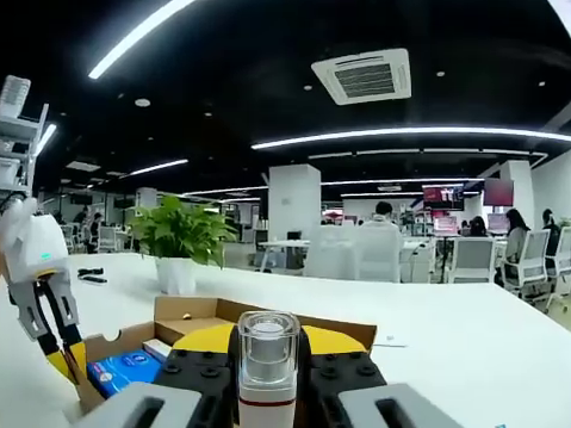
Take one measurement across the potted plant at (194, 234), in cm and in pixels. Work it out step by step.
True size ≈ 26.5 cm
Opposite edges: (155, 256), (224, 219)
Size in the image = sqrt((224 - 155)^2 + (256 - 219)^2) = 78 px
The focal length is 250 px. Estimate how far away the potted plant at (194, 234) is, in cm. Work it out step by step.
Depth = focal length * true size / size in the image = 250 * 26.5 / 78 = 84.9 cm
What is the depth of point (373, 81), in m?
2.16
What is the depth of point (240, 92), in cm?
286.6
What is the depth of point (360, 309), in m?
0.66
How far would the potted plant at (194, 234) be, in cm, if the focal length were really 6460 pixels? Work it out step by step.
Depth = focal length * true size / size in the image = 6460 * 26.5 / 78 = 2194.7 cm
